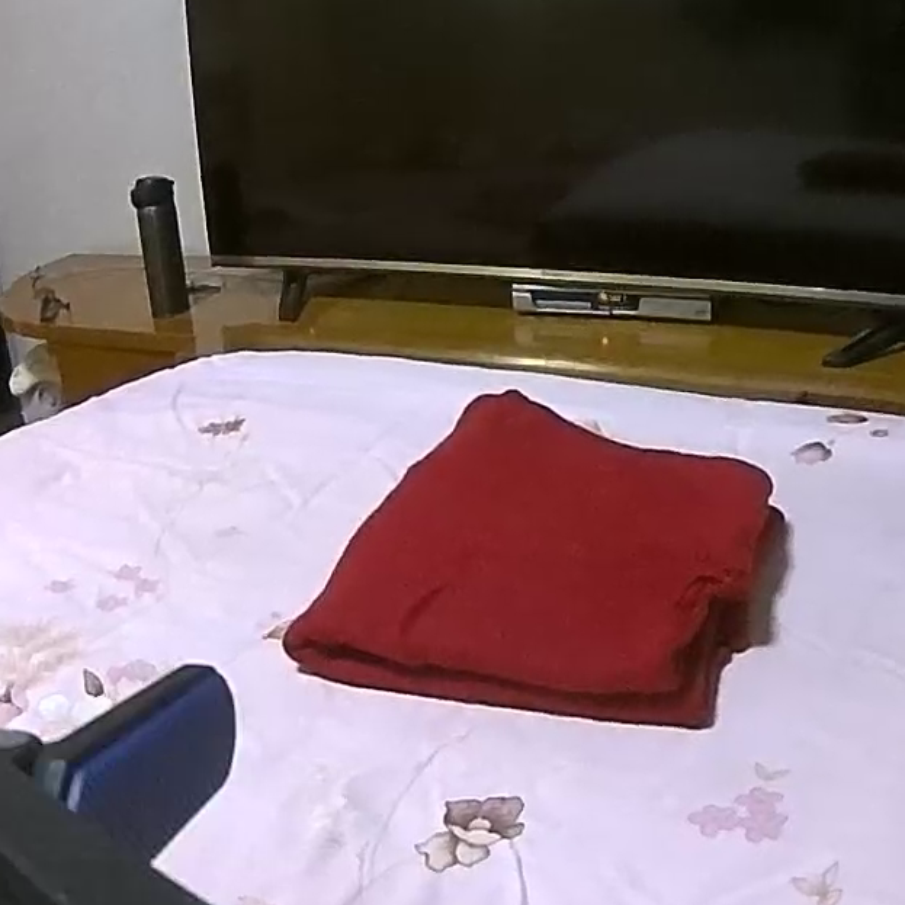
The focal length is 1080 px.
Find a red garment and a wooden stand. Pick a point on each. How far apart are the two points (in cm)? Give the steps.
Red garment: at (539, 562), depth: about 56.9 cm
Wooden stand: at (79, 307), depth: about 161.4 cm
Difference in the image plane: about 87.2 cm
Depth difference = 161.4 - 56.9 = 104.5 cm
Distance = sqrt(difference in the image plane^2 + depth difference^2) = sqrt(87.2^2 + 104.5^2) = 136.1 cm
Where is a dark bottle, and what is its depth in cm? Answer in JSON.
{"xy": [151, 201], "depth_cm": 146.1}
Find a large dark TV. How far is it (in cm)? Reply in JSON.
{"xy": [660, 18], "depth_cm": 123.2}
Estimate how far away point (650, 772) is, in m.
0.461
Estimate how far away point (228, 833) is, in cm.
41.6
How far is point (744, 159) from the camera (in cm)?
126.7
